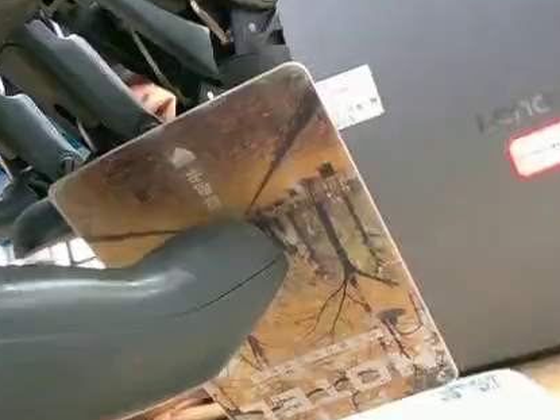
Input: How far into the scene is the spot at (386, 54), counting from the camera, in centimetres? A rough figure will do.
Output: 30
Input: Let me check the distance from the spot at (504, 31) to the spot at (344, 53). (in centimetres) A rough figure will do.
Output: 8
Input: The spot at (549, 89) — depth, in centimetres? A rough figure will do.
Output: 29
Input: how far the spot at (467, 210) from the spot at (482, 57)
(in centimetres) A rough figure will do.
Output: 8
Input: The spot at (513, 150) — depth, in centimetres? A rough figure will do.
Output: 29
